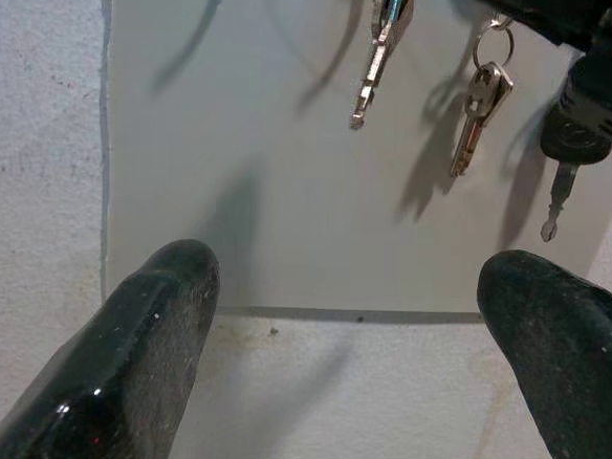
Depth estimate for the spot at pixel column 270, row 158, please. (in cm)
20.9 cm
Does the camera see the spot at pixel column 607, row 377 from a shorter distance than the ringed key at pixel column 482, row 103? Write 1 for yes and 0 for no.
1
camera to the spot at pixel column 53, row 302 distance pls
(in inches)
8.5 in
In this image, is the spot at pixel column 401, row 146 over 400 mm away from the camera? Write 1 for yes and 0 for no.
0
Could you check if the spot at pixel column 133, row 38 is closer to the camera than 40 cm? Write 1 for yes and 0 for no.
1
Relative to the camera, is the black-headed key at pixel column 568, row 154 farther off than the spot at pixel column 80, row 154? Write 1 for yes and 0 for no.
1
